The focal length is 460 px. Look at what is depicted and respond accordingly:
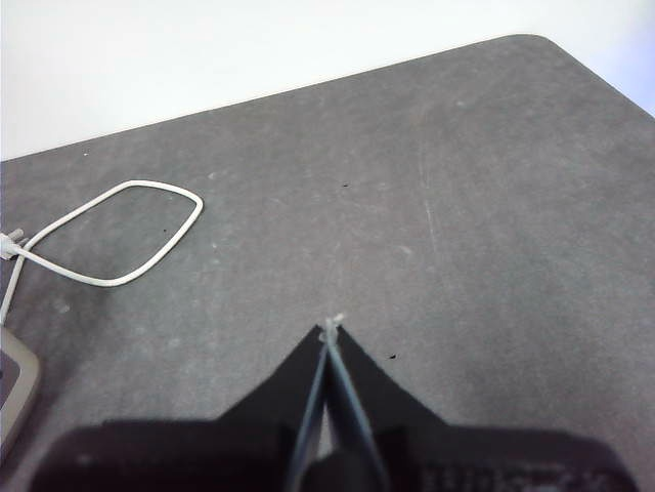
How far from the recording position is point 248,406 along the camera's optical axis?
0.084 metres

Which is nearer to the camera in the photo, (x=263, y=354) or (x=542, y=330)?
(x=542, y=330)

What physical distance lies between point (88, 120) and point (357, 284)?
56.0cm

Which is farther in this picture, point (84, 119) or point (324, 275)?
point (84, 119)

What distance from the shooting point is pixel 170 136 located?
0.713 metres

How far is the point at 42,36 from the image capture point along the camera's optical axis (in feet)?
2.108

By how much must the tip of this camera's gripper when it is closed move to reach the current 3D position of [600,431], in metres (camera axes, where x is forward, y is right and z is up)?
(0.184, 0.182, -0.102)

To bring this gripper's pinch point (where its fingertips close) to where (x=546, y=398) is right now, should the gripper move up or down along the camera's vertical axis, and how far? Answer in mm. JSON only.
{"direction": "down", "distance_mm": 87}

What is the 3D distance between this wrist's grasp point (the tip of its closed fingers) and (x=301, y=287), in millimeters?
323

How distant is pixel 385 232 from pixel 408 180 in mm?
87

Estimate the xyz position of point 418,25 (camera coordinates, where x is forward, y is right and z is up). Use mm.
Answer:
(723, 128, 343)

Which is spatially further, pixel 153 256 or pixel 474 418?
pixel 153 256

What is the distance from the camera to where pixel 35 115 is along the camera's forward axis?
2.352 ft

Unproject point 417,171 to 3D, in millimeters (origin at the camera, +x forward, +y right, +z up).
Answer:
(551, 97, 87)

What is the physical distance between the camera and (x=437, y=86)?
0.685 m

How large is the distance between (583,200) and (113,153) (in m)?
0.642

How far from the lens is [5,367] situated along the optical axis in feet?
1.206

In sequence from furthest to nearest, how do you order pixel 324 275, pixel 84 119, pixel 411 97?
pixel 84 119 > pixel 411 97 > pixel 324 275

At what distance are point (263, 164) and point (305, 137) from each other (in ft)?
0.245

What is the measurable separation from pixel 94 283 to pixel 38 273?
0.302ft

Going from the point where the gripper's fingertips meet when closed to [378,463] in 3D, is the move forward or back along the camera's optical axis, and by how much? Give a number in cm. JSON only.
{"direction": "back", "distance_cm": 6.2}

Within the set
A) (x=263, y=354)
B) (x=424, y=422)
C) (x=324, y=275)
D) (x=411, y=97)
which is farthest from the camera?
(x=411, y=97)

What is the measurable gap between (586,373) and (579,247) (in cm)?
13.1

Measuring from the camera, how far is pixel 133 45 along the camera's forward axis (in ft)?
2.206

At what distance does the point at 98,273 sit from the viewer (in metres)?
0.518

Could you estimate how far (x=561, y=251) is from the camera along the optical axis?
0.431 metres

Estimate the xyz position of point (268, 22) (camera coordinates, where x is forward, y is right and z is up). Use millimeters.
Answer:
(681, -99, 327)
